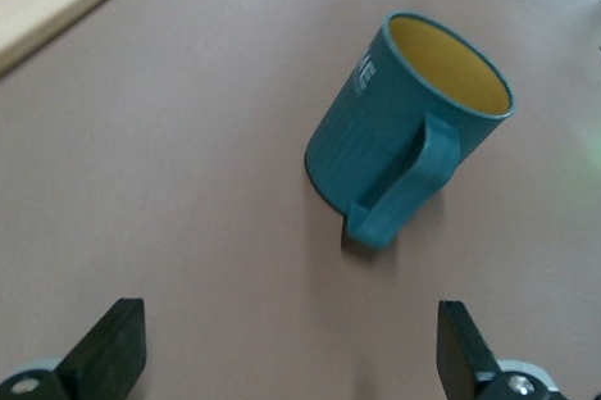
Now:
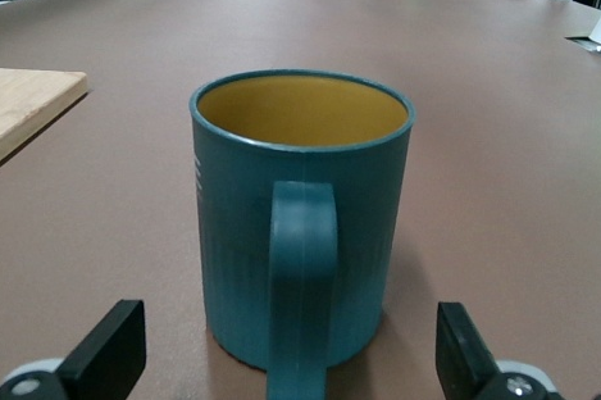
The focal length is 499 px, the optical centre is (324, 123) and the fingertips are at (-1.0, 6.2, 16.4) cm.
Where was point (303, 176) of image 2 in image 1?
[444, 117]
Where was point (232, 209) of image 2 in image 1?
[386, 114]
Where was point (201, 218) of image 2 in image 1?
[347, 103]
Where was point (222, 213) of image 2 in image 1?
[375, 111]
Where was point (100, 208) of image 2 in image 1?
[227, 41]
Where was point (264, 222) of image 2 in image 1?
[403, 132]
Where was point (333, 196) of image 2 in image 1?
[459, 140]
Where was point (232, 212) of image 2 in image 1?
[385, 115]
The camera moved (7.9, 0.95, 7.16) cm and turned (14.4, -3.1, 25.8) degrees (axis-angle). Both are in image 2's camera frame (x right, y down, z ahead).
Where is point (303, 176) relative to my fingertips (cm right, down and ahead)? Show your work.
Match in image 1: (444, 117)
Lens distortion: small
Corrected for the turn = (444, 117) rotated by (-14.4, 3.1, -25.8) degrees = (487, 181)
Disparity in x = 487 - 303 = 184 px
Pixels from centre = 487 - 324 = 163 px
Depth = (focal length × move right - pixels from centre × move ahead) / disparity = (499 × 7.9 - 163 × 7.16) / 184 = (3942.1 - 1167.08) / 184 = 2775.02 / 184 = 15.1 cm
Right of the camera = (x - centre x) × depth / focal length = (303 - 324) × 15.1 / 499 = -0.6 cm
Down from the camera = (y - centre y) × depth / focal length = (176 - 123) × 15.1 / 499 = 1.6 cm
From the fingertips = (right, down, depth) - fingertips = (-0.6, 1.6, 15.1) - (-1.0, 6.2, 16.4) = (0.4, -4.6, -1.3) cm
Would the fingertips close on that exact spot? no
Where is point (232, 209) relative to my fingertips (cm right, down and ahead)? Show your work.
Match in image 1: (386, 114)
Lens distortion: small
Corrected for the turn = (386, 114) rotated by (-14.4, 3.1, -25.8) degrees = (432, 204)
Disparity in x = 432 - 232 = 200 px
Pixels from centre = 432 - 324 = 108 px
Depth = (focal length × move right - pixels from centre × move ahead) / disparity = (499 × 7.9 - 108 × 7.16) / 200 = (3942.1 - 773.28) / 200 = 3168.82 / 200 = 15.8 cm
Right of the camera = (x - centre x) × depth / focal length = (232 - 324) × 15.8 / 499 = -2.9 cm
Down from the camera = (y - centre y) × depth / focal length = (209 - 123) × 15.8 / 499 = 2.7 cm
From the fingertips = (right, down, depth) - fingertips = (-2.9, 2.7, 15.8) - (-1.0, 6.2, 16.4) = (-1.9, -3.5, -0.6) cm
Would the fingertips close on that exact spot? no
